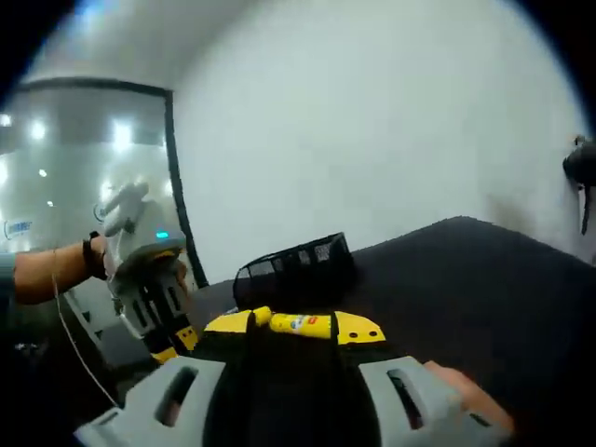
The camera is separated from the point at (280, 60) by 67.6 cm.
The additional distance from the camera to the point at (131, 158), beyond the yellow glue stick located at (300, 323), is 58.5 cm.
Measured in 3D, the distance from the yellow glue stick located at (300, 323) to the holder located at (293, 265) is 18.8 cm.
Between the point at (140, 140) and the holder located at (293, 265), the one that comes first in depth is the holder located at (293, 265).
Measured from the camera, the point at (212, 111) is 87.7 cm away.
